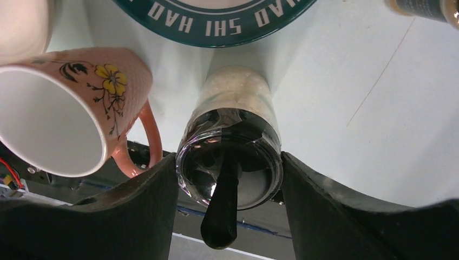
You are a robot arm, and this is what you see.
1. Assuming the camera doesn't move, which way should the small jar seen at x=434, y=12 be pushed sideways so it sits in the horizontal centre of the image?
Left
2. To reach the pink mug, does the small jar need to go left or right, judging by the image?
Left
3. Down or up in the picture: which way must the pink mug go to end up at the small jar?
Up
